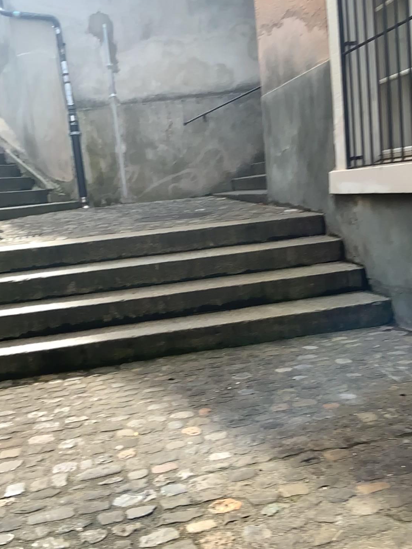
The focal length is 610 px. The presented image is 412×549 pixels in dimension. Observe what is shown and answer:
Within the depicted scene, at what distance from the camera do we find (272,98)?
466 cm

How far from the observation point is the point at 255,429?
232 centimetres

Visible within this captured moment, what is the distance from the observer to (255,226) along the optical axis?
443cm

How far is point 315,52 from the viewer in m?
4.18

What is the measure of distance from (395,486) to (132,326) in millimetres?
1988

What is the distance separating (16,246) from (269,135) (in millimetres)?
2139

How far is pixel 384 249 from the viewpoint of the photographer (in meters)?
3.52

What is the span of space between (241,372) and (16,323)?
54.7 inches

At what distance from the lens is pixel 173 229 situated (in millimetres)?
4408

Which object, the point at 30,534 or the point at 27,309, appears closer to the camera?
the point at 30,534

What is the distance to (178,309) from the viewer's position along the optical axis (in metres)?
3.66

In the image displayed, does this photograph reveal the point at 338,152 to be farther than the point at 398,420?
Yes

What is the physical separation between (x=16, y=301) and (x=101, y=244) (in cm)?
78

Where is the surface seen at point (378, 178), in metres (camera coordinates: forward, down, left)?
(3.34, -0.52, -0.94)

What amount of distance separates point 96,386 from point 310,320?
1388mm

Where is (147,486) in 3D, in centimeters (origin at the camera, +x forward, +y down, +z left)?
(195, 68, 19)

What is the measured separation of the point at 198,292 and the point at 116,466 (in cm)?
181

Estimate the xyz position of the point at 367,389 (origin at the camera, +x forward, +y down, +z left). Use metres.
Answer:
(2.62, 0.49, -0.69)

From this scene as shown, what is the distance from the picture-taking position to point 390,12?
3.60m

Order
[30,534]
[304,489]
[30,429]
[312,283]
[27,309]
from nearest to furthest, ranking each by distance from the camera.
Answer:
[30,534] → [304,489] → [30,429] → [27,309] → [312,283]

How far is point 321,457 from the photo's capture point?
6.65 ft

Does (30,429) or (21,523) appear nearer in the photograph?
(21,523)

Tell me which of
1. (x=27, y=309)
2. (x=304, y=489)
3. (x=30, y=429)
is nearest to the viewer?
(x=304, y=489)
